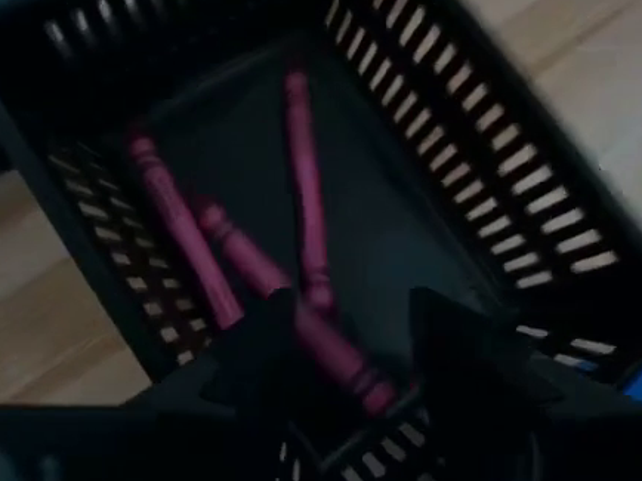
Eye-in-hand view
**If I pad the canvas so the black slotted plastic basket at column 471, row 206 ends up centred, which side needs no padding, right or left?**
Left

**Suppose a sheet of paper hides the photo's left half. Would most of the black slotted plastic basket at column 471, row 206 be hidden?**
No

